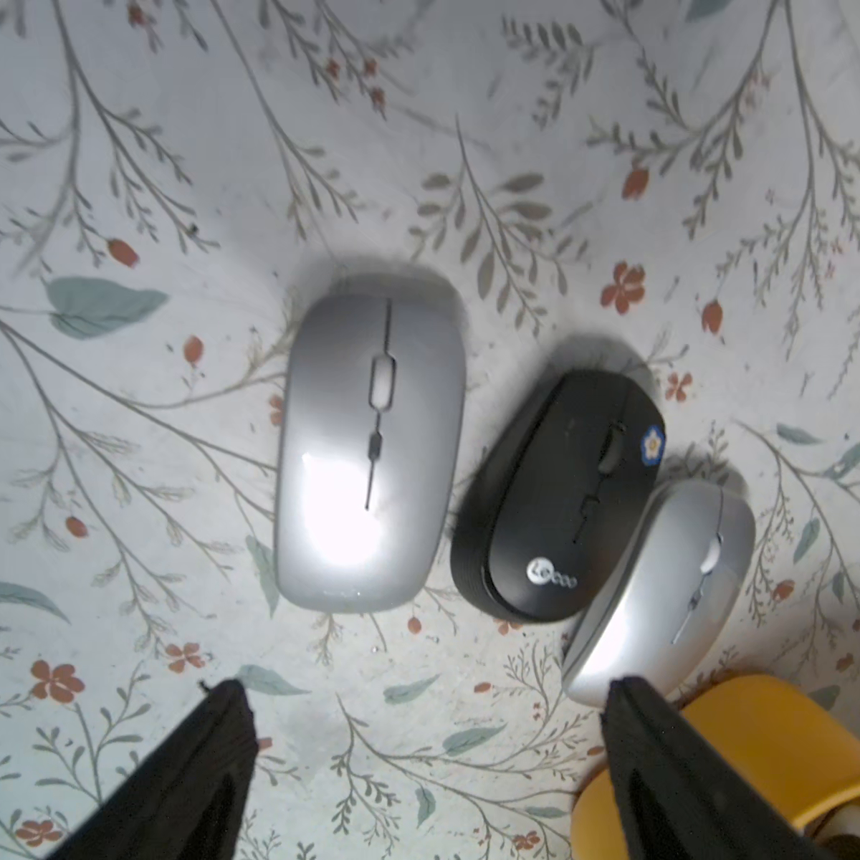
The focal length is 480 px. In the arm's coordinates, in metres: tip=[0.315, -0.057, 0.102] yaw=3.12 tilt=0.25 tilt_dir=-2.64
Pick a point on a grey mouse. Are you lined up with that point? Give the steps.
Grey mouse: pixel (375, 362)
Where the gripper would land: (379, 523)
Gap right in the picture: about 0.001 m
Gap up in the picture: about 0.049 m
Picture right, in the arm's axes = (cos(yaw), sin(yaw)) = (cos(3.12), sin(3.12)) = (-1.000, 0.022)
Picture up, in the arm's axes = (-sin(yaw), cos(yaw)) = (-0.022, -1.000)
Move = gap right * picture right + gap up * picture up = 0.001 * (-1.000, 0.022) + 0.049 * (-0.022, -1.000) = (-0.002, -0.049) m
Goal = tip + move = (0.315, -0.057) + (-0.002, -0.049) = (0.313, -0.106) m
Length of the move = sqrt((-0.002)^2 + (-0.049)^2) = 0.049 m
Lined up (within 0.02 m)? 0.049 >= 0.02, so no
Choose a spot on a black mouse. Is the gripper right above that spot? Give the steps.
Black mouse: pixel (547, 521)
Where the gripper would land: (379, 523)
Gap right in the picture: about 0.056 m
Gap up in the picture: about -0.003 m
Picture right, in the arm's axes = (cos(yaw), sin(yaw)) = (cos(3.12), sin(3.12)) = (-1.000, 0.022)
Picture up, in the arm's axes = (-sin(yaw), cos(yaw)) = (-0.022, -1.000)
Move = gap right * picture right + gap up * picture up = 0.056 * (-1.000, 0.022) + (-0.003) * (-0.022, -1.000) = (-0.056, 0.004) m
Goal = tip + move = (0.315, -0.057) + (-0.056, 0.004) = (0.259, -0.053) m
Length of the move = sqrt((-0.056)^2 + 0.004^2) = 0.056 m
Lined up (within 0.02 m)? 0.056 >= 0.02, so no
